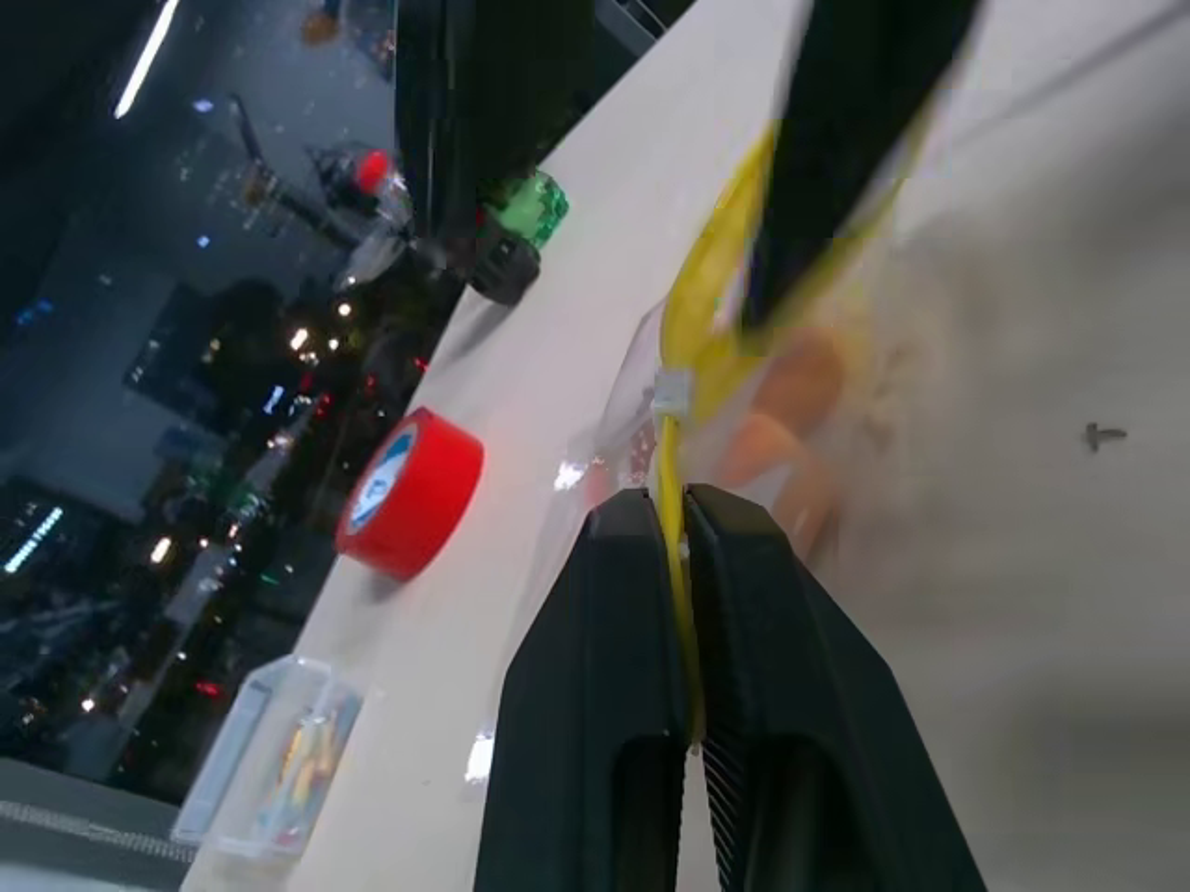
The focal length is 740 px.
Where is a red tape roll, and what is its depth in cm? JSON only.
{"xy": [411, 497], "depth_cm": 44.2}
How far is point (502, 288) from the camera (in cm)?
58.2
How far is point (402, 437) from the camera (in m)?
0.49
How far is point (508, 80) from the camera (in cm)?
9.5
